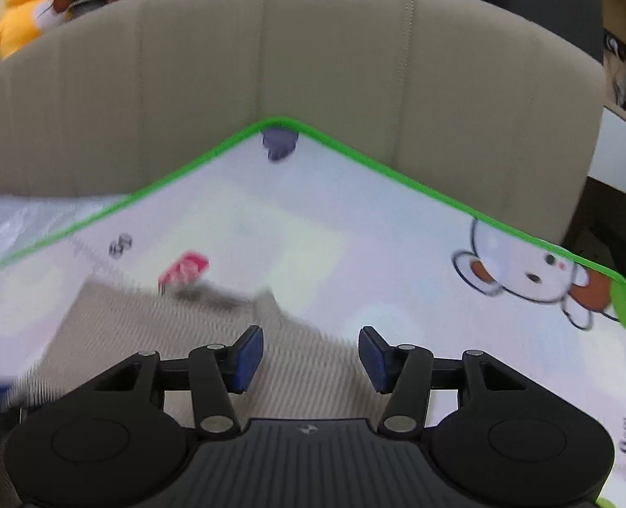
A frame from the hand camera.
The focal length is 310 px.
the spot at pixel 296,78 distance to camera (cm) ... 34.0
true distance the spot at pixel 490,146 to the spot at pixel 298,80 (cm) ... 26.5
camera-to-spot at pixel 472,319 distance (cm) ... 26.8
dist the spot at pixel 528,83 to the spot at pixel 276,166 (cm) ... 36.5
